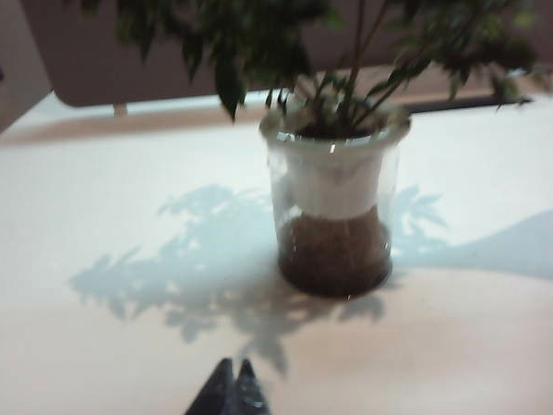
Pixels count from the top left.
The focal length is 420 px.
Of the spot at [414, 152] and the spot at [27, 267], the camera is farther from the spot at [414, 152].
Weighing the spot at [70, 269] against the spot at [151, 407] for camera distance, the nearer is the spot at [151, 407].
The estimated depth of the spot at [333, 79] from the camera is 0.308m.
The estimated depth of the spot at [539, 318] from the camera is 0.310m.
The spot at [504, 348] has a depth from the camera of 0.291m.
